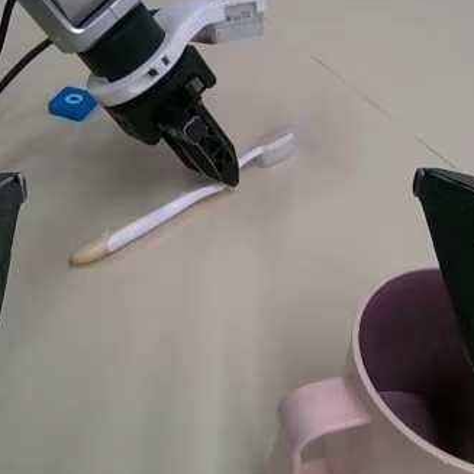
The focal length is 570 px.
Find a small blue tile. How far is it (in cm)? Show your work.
Pixel: (71, 105)
Edge pixels: (54, 98), (93, 109)
Size in pixels = √((93 - 54)² + (109 - 98)²) = 41 px
Physical size ≈ 3.5 cm
Depth = focal length × physical size / size in pixels = 570 × 3.5 / 41 = 48.7 cm
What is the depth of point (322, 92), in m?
0.497
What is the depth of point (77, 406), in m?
0.277
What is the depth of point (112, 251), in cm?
35.2
